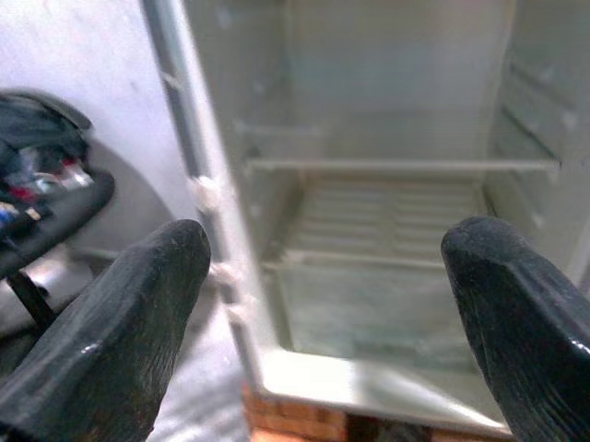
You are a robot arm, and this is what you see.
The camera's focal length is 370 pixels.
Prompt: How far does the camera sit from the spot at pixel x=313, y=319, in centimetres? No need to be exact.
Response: Estimated at 63cm.

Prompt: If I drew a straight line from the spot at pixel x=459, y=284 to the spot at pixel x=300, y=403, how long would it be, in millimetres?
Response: The distance is about 617mm.

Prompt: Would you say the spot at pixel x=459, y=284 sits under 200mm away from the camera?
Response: Yep.

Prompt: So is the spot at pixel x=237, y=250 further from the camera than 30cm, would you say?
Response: Yep.

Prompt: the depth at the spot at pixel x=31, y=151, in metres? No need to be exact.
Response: Depth: 0.85m.

